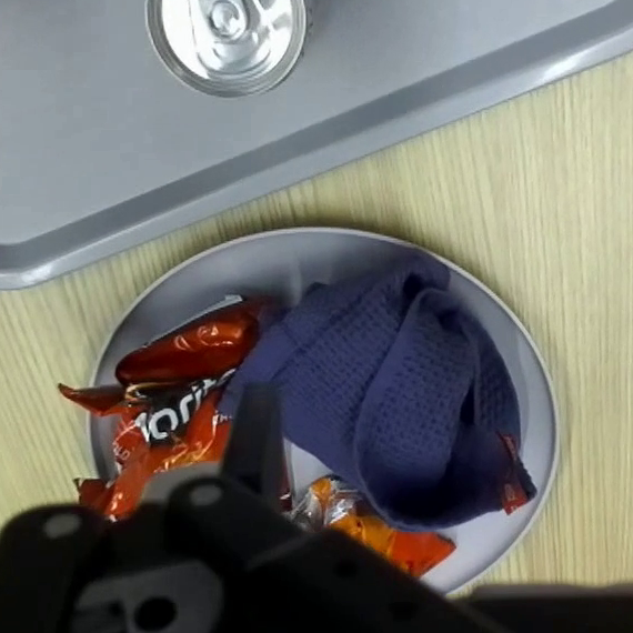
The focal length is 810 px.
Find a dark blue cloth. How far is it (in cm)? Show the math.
Location: (381, 362)
Edge pixels: (328, 286), (414, 529)
Apparent size = sqrt((414 - 328)^2 + (529 - 286)^2) = 258 px
Physical size: about 12.3 cm
Depth = focal length * physical size / apparent size = 810 * 12.3 / 258 = 38.6 cm
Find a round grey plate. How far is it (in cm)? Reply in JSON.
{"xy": [278, 262], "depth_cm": 42.1}
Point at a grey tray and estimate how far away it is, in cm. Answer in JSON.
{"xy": [31, 151], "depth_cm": 40.1}
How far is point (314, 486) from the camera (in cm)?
47.8
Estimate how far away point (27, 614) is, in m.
0.089
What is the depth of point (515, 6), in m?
0.366
